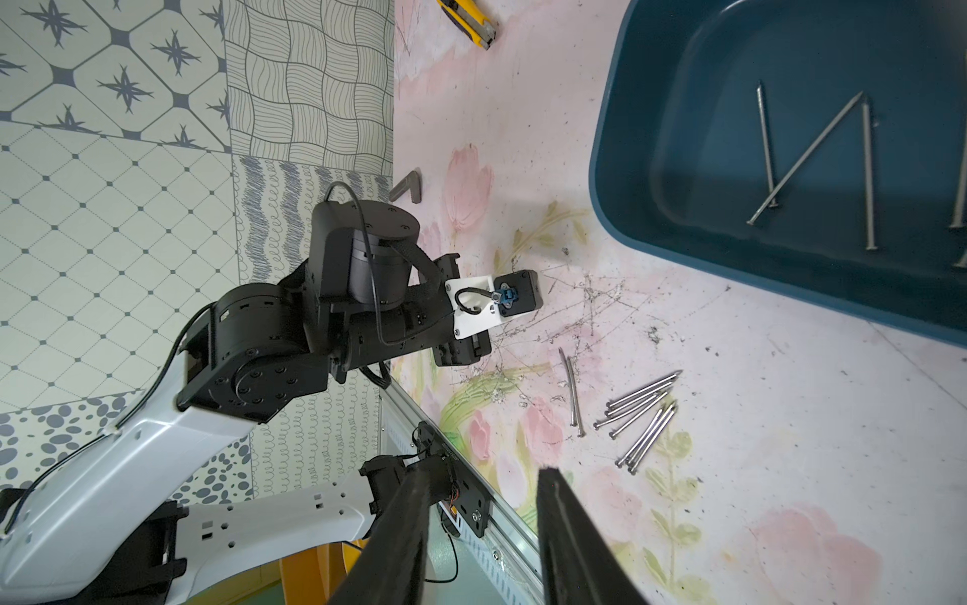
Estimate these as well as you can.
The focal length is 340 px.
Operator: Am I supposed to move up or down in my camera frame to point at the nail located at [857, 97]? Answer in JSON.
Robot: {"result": "up"}
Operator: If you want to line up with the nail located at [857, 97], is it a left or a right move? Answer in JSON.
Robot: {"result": "right"}
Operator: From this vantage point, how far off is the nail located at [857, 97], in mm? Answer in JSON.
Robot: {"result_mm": 177}
